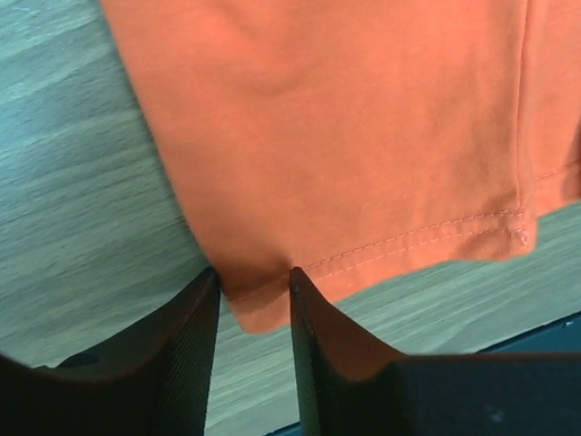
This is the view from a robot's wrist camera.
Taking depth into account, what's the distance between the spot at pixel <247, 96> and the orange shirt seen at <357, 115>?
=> about 33 millimetres
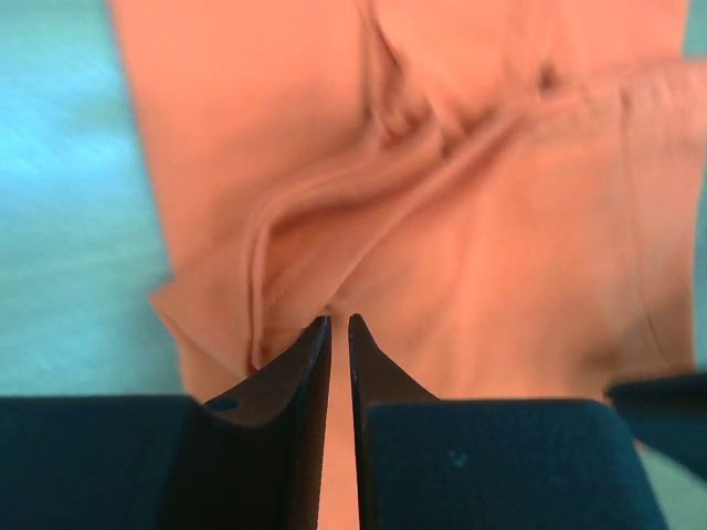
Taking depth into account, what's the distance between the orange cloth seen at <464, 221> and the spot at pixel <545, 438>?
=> about 144 millimetres
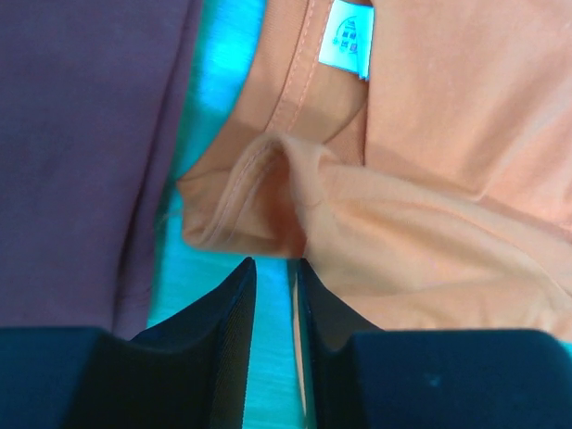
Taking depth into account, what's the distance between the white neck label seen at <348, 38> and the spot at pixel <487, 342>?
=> about 156 millimetres
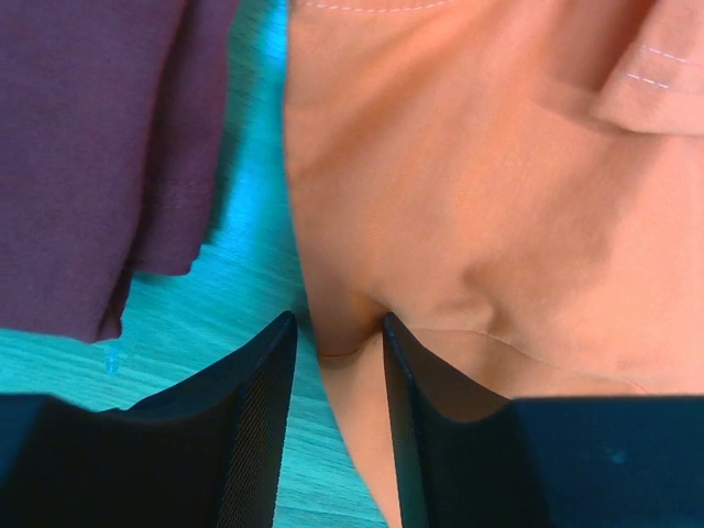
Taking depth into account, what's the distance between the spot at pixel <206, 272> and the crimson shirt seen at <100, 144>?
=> about 61 millimetres
